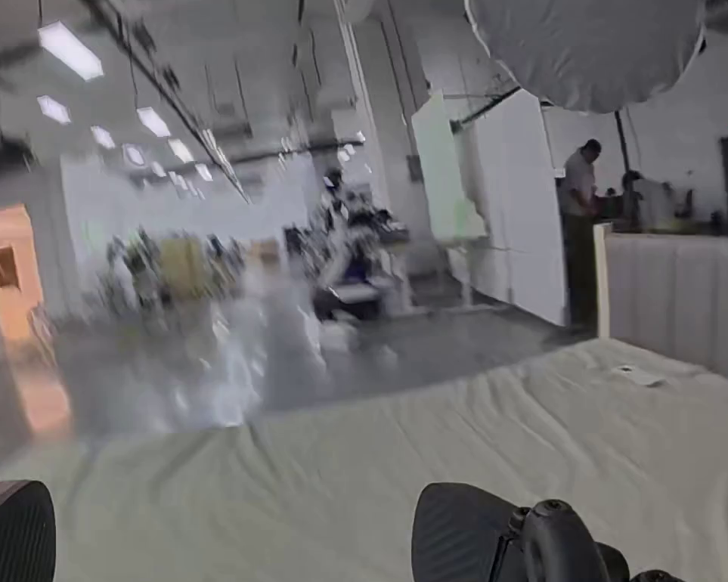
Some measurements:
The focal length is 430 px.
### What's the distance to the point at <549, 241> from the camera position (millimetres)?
3099 millimetres

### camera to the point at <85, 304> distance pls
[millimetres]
6093 millimetres

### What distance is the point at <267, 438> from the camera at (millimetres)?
1108 millimetres

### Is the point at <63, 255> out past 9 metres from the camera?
no

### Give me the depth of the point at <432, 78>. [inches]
254.8 inches

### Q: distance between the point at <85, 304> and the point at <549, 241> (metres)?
6.711 metres

